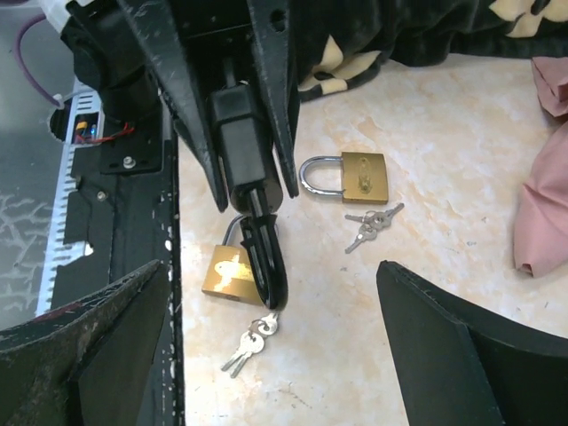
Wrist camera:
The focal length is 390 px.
<question>Work out whether point x=530, y=324 or point x=500, y=101 is the more distant one. Tell me briefly.</question>
<answer>Probably point x=500, y=101.</answer>
<question>From this vantage point, how far off is point x=90, y=199? (Unit: centimetres) Tell me briefly.</question>
<answer>It's roughly 42.5 cm from the lens.</answer>
<question>Has point x=129, y=49 got more than 80 cm of space between it and the camera?</question>
<answer>nope</answer>
<question>Could you work out the distance between point x=250, y=64 and point x=261, y=24? (Unit: centimetres) Tell me briefly.</question>
<answer>I get 3.8 cm.</answer>
<question>Guess how far point x=250, y=64 is from the lens. (Unit: centimetres) Tell me briefly.</question>
<answer>That's 21.2 cm.</answer>
<question>Find the depth of point x=267, y=78. (Unit: centimetres) Tell me briefly.</question>
<answer>About 17.9 cm from the camera.</answer>
<question>Give me the depth of point x=261, y=24. (Unit: centimetres) Tell me briefly.</question>
<answer>That's 17.5 cm.</answer>
